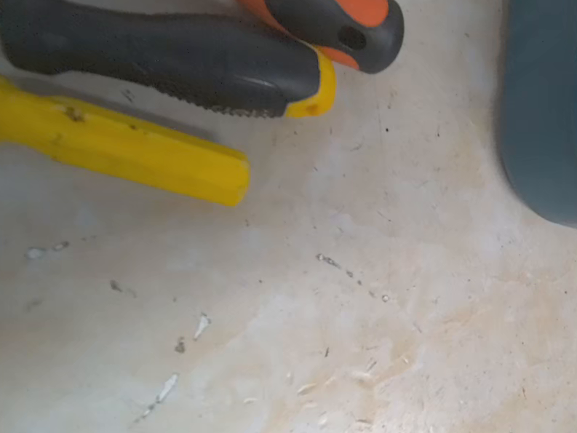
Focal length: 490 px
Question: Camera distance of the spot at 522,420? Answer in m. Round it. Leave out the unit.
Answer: 0.22

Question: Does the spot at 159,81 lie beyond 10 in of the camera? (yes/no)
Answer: no

